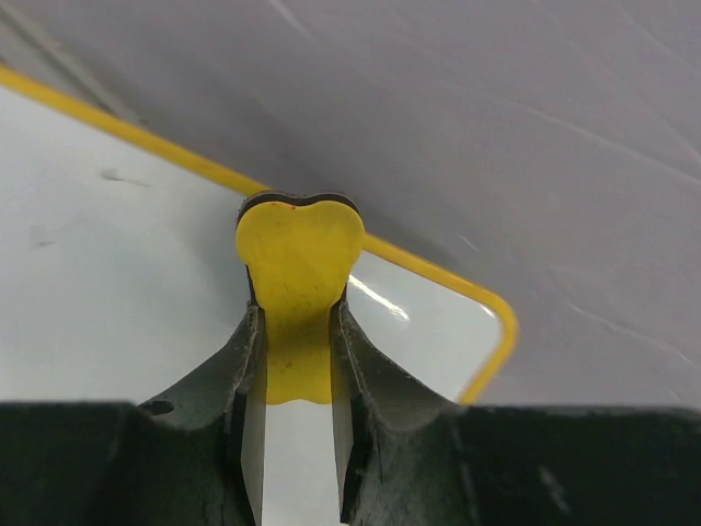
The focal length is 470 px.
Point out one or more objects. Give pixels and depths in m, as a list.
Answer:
- whiteboard (9, 273): 0.170 m
- yellow eraser (299, 256): 0.136 m

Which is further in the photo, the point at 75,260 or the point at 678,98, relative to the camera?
the point at 75,260

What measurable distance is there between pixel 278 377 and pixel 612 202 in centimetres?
12.5

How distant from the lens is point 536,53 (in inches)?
5.62

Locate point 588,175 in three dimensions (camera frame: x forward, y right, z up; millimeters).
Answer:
(163, 78, 29)

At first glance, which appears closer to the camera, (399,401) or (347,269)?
(399,401)

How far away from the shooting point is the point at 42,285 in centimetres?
17.2

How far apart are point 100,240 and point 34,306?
0.137ft

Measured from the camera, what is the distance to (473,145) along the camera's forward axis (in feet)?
0.599

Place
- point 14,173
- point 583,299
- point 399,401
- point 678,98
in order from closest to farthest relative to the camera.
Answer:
point 399,401 < point 678,98 < point 14,173 < point 583,299

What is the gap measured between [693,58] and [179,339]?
0.182 meters

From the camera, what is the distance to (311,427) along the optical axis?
20.3 cm

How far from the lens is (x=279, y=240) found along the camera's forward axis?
0.438ft

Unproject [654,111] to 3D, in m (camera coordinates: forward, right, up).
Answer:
(0.137, 0.083, 0.042)

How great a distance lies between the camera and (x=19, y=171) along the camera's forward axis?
15.6cm

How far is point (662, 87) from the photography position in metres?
0.132

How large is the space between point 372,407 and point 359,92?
15.4 centimetres

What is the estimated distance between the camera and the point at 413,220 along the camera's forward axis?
23.5 cm
